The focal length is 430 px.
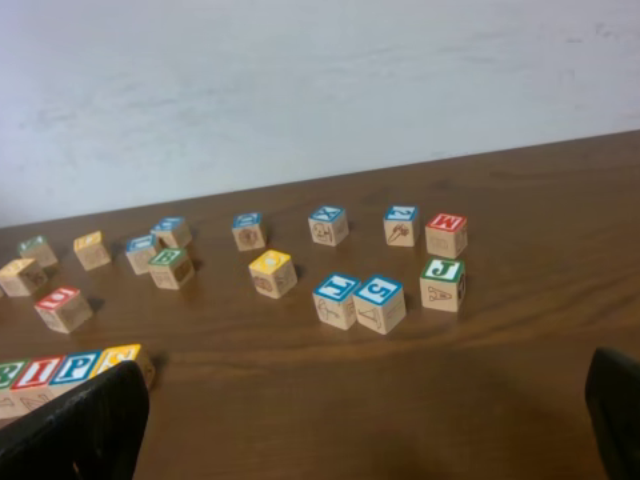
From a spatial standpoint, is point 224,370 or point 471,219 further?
point 471,219

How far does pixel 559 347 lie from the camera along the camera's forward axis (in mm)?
287

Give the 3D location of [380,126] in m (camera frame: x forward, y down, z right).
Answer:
(0.588, -0.157, 0.084)

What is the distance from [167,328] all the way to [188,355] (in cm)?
5.0

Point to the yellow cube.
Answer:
[120, 355]

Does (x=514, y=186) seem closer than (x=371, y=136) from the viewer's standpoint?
Yes

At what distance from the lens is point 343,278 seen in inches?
14.14

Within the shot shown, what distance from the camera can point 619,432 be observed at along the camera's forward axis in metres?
0.08

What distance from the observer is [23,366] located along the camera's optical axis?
0.35 metres

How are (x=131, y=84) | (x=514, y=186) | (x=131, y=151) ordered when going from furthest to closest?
1. (x=131, y=151)
2. (x=131, y=84)
3. (x=514, y=186)

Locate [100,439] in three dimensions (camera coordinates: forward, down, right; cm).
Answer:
(8.1, 3.6, -3.9)

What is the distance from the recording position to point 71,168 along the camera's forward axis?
64.5 centimetres

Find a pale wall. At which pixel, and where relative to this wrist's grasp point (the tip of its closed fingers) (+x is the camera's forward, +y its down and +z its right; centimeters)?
[334, 92], offset (47.6, -22.9, 1.1)

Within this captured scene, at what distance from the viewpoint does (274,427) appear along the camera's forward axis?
28.7cm

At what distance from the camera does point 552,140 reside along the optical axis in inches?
22.98

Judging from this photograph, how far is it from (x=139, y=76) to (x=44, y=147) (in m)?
0.18

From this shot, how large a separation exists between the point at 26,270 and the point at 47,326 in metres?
0.09

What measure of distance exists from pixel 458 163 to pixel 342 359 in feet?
1.19

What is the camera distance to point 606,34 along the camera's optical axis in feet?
1.68
